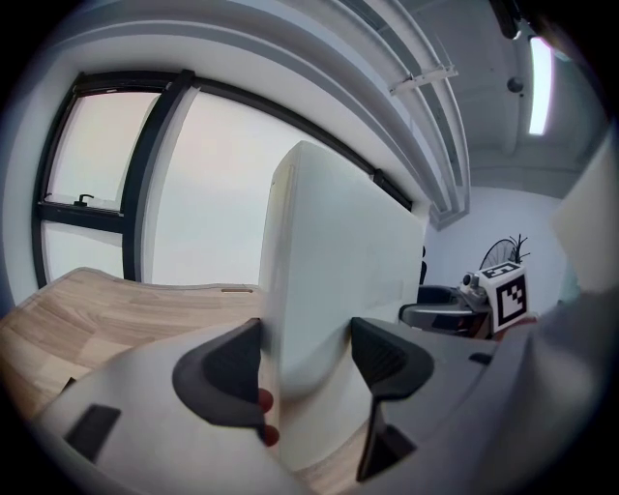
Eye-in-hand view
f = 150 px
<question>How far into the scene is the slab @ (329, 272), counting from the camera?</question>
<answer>8.2 cm</answer>
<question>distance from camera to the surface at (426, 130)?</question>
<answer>75.3 cm</answer>
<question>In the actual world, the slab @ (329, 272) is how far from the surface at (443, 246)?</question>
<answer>314.3 cm</answer>
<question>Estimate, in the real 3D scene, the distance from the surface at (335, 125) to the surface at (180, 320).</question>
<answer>127.4 cm</answer>
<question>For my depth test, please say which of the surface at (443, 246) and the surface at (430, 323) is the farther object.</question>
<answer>The surface at (443, 246)</answer>
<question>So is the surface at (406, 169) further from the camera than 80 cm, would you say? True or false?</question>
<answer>True</answer>
